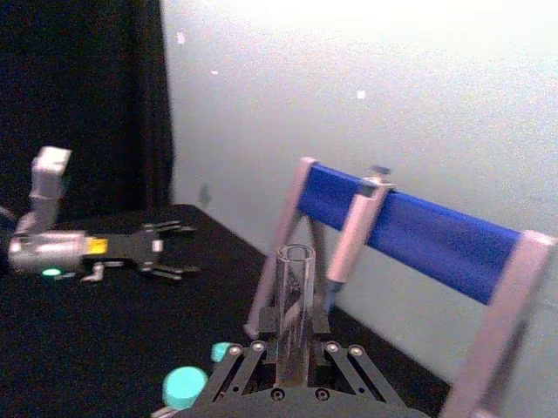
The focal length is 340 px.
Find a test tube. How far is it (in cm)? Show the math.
Pixel: (293, 276)
Edge pixels: (278, 315), (310, 315)
Size in the image = 310 - 278 = 32 px
True size ~ 1.3 cm
Depth = focal length * true size / size in the image = 340 * 1.3 / 32 = 13.8 cm
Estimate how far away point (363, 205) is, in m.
0.362
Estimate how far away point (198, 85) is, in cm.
87.4
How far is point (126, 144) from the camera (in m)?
1.022
